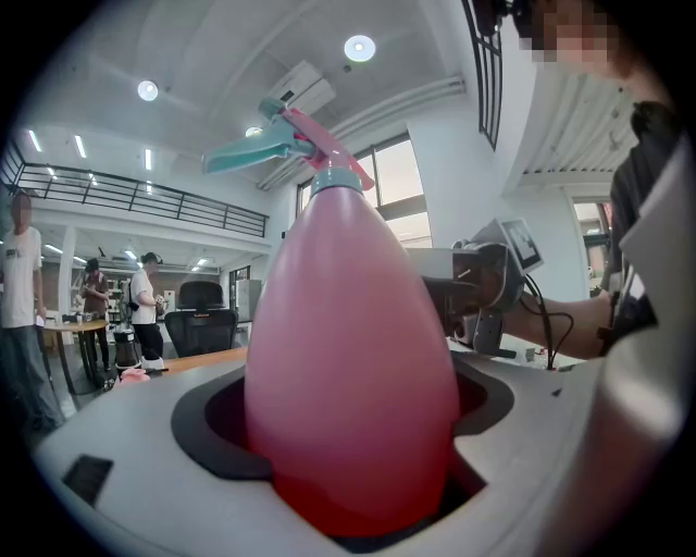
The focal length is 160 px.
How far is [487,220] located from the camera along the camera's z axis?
93.4 cm

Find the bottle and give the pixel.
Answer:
(349, 370)

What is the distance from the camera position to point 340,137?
2.142 meters
